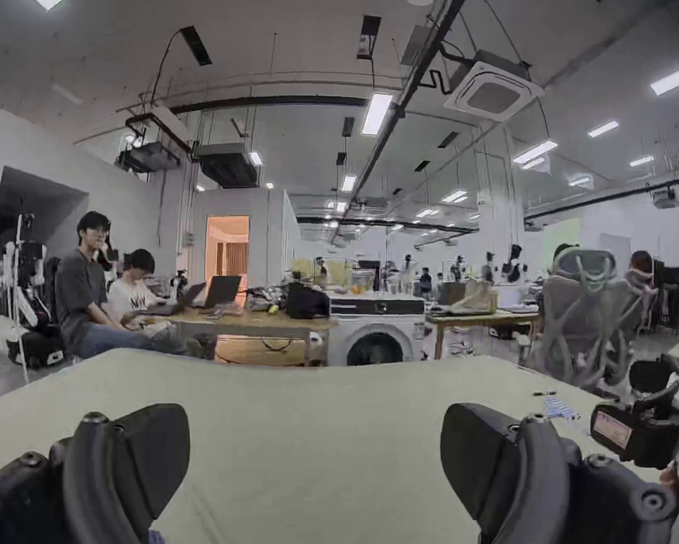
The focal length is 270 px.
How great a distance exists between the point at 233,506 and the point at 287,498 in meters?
0.10

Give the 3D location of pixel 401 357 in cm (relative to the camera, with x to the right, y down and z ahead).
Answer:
(39.2, 52.1, 157.0)

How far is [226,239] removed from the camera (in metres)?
6.33

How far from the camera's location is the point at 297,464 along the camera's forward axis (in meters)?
0.46

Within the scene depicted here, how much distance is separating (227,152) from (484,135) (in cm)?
571.0

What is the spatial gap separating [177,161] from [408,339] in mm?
6187

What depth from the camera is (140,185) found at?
4.66 meters

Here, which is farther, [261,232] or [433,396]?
[261,232]

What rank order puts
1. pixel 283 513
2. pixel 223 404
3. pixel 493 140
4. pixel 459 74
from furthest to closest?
pixel 493 140 > pixel 459 74 > pixel 223 404 > pixel 283 513

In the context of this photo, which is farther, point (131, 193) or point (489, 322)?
point (131, 193)

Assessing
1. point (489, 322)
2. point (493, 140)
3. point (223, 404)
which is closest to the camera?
point (223, 404)

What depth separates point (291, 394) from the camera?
83.2 centimetres

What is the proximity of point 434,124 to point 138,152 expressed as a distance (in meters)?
7.44

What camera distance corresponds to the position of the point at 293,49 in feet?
12.90

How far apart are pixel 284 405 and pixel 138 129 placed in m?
5.95

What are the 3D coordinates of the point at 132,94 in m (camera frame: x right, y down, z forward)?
(-4.791, -4.386, 4.117)

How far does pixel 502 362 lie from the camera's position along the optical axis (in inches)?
45.78

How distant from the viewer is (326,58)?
166.77 inches

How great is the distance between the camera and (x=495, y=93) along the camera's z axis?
255.1 centimetres

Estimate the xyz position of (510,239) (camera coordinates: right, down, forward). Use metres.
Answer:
(4.458, -0.871, 6.055)

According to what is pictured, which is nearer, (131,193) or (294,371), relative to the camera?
(294,371)

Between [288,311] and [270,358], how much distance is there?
38.6cm

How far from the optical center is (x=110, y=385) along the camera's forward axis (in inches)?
23.94
